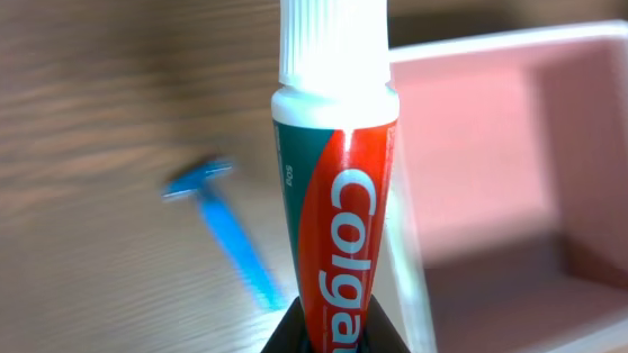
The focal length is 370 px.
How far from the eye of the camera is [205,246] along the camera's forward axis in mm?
255

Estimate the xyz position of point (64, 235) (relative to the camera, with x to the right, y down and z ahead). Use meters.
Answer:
(-0.160, 0.038, 0.237)

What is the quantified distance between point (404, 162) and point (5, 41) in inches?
10.99

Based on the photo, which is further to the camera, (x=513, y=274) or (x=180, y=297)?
(x=513, y=274)

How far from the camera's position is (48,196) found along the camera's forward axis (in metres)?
0.236

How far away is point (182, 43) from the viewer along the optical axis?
256mm

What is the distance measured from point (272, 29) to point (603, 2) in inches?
12.45

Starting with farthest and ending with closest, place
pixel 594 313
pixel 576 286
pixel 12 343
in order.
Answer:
pixel 576 286 > pixel 594 313 > pixel 12 343

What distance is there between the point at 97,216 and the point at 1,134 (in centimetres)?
7.5

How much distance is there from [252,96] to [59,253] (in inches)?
6.41

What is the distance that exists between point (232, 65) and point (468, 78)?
0.191 meters

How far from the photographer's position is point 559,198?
11.98 inches

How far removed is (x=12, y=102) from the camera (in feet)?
0.766

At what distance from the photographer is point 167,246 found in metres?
0.250

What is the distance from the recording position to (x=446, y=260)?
0.293 metres

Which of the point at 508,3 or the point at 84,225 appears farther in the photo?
the point at 508,3

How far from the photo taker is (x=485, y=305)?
300mm

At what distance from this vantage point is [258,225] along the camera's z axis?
26.3cm

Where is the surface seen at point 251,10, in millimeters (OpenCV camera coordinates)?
(-45, -119, 266)

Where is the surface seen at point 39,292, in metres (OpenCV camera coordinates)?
(-0.173, 0.074, 0.234)

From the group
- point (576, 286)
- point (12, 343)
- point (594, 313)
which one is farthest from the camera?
point (576, 286)

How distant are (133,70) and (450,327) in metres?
0.299

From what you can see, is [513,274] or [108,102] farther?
[513,274]
